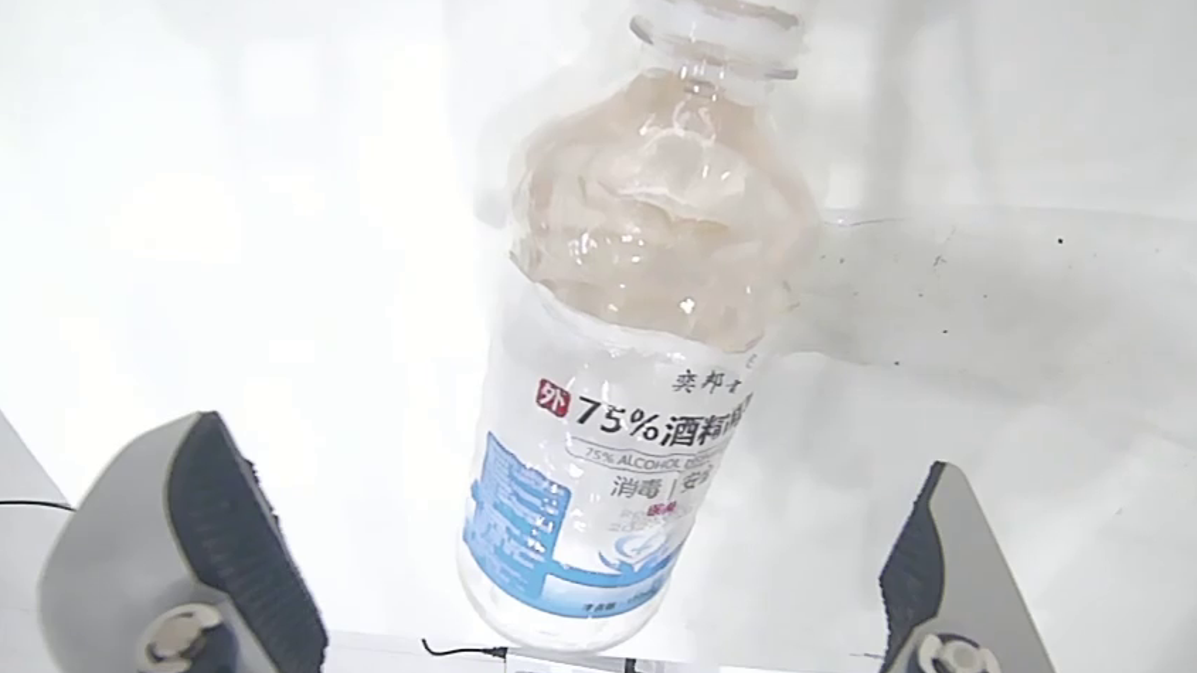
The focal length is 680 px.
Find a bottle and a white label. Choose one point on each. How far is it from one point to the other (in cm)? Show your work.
Bottle: at (662, 214), depth: about 12.5 cm
White label: at (605, 428), depth: about 14.1 cm
Offset across the image: about 4.1 cm
Depth offset = 14.1 - 12.5 = 1.6 cm
Total distance = sqrt(offset across the image^2 + depth offset^2) = sqrt(4.1^2 + 1.6^2) = 4.4 cm
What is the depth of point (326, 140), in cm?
17.1
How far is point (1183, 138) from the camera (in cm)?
14.4
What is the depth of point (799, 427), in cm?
21.2
